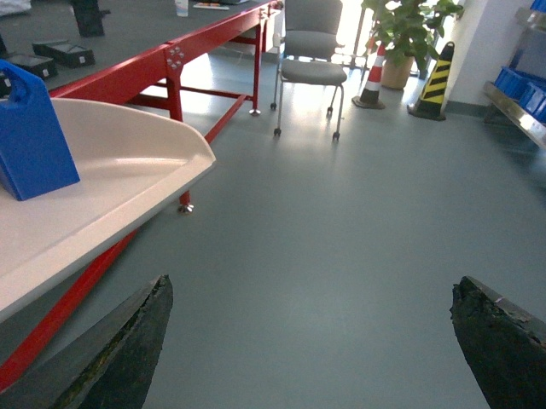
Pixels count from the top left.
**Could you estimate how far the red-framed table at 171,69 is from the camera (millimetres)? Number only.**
1276

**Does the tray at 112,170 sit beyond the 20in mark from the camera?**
no

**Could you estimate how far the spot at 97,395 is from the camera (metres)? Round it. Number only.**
0.07

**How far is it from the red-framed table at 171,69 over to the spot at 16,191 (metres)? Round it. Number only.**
1.17

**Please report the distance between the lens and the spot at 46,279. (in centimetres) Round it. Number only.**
17

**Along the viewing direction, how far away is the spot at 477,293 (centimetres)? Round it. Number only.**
9

